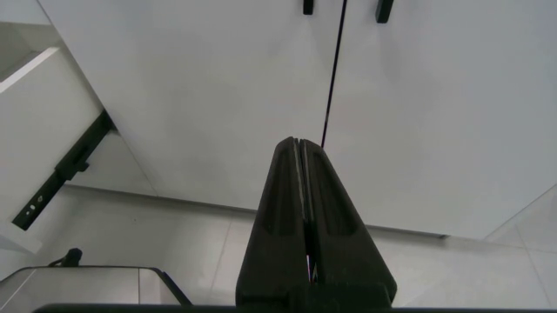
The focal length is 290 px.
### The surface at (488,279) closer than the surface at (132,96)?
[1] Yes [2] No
2

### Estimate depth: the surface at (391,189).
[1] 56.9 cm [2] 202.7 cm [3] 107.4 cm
1

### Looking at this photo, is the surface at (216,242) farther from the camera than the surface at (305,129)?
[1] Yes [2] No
1

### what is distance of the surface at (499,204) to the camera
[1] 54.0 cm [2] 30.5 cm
1

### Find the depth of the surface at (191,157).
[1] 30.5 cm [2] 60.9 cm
2

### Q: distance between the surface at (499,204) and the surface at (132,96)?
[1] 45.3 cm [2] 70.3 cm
2

